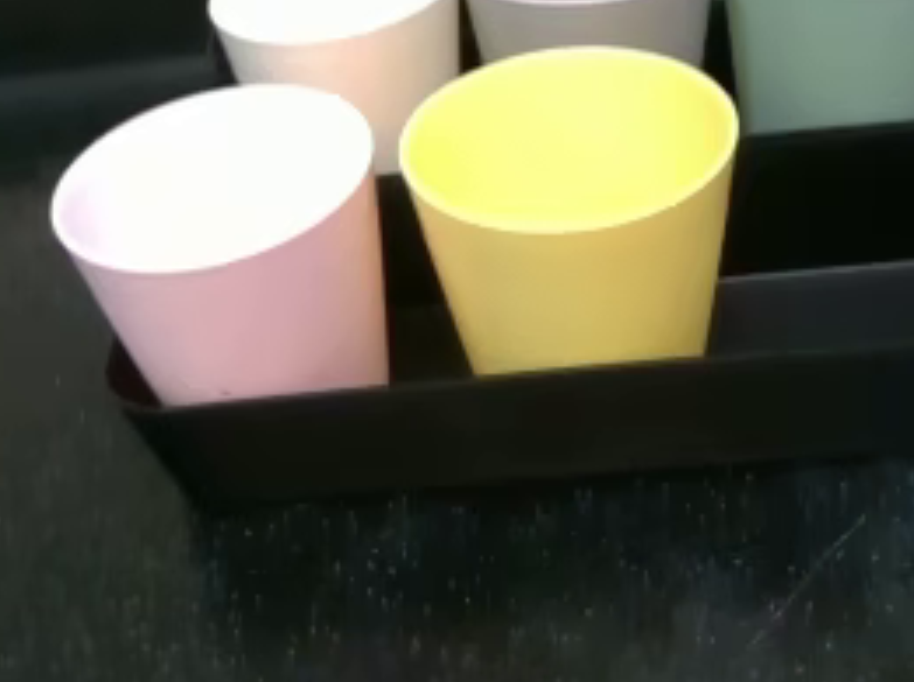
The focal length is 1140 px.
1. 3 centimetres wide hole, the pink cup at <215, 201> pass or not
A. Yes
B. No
B
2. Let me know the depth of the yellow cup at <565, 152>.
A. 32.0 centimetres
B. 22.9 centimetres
A
